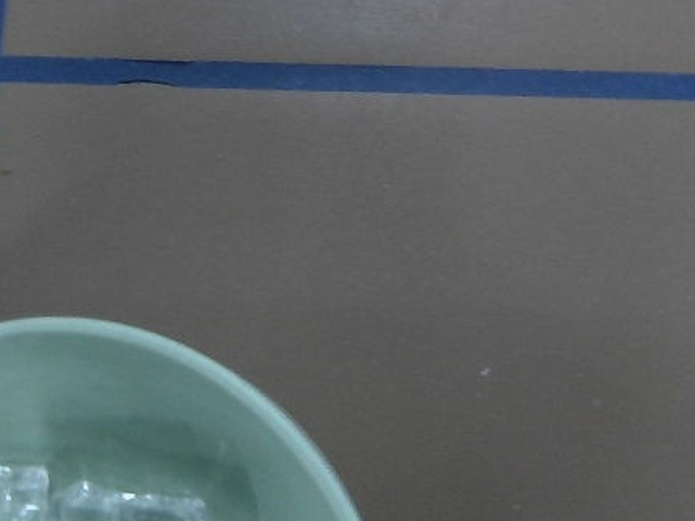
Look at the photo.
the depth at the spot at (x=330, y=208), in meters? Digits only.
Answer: 0.257
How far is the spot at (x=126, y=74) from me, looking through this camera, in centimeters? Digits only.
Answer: 26.0
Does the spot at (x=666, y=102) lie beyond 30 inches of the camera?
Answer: no
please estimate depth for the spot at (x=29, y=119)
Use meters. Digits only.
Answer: 0.258
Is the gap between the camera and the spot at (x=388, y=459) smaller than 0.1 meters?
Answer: no
